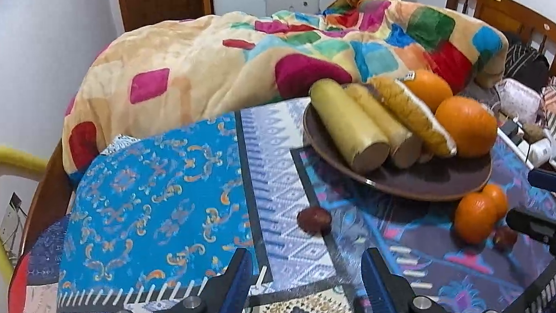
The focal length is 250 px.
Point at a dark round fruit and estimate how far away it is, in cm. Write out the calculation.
Pixel: (315, 220)
Edges: (297, 220), (331, 220)
Span in pixels = 331 - 297 = 34 px
True span ≈ 2.4 cm
Distance from the camera = focal length · true span / span in pixels = 250 · 2.4 / 34 = 17.6 cm
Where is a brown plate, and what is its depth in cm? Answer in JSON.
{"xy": [440, 180], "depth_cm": 19.7}
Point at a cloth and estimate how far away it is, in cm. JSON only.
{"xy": [163, 76], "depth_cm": 41.3}
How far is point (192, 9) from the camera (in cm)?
175.2
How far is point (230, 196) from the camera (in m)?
0.20
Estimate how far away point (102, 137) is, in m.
0.41
